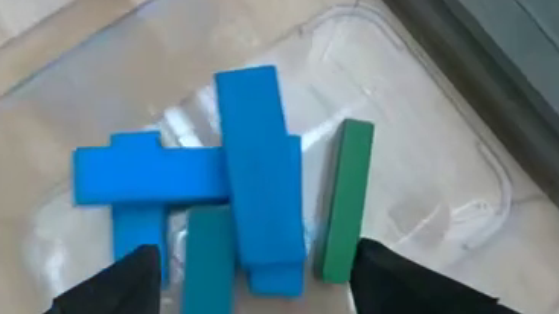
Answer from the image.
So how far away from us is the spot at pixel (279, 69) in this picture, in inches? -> 10.7in.
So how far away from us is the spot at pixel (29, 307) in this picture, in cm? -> I'd say 23.0cm.
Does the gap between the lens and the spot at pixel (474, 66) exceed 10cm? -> yes
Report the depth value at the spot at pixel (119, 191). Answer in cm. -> Close to 20.8cm.
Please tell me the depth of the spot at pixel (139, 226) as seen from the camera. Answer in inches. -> That's 8.8in.
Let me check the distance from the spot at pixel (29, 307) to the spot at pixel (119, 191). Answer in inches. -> Around 3.3in, point to point.
